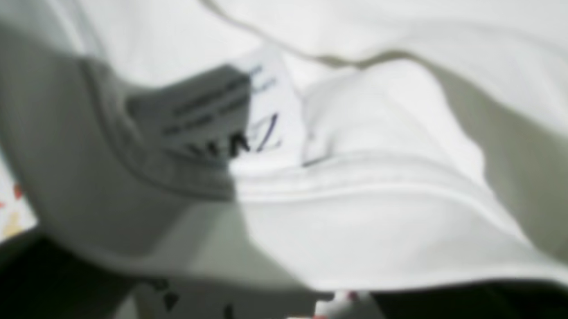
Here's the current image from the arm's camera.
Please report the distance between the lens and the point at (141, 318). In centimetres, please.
The camera is 16.5 cm from the point at (141, 318).
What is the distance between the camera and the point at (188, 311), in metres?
It's roughly 0.166 m from the lens.
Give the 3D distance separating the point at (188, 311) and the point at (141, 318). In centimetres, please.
That's roughly 2.2 cm.
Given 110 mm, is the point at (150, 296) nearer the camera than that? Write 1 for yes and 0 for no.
0
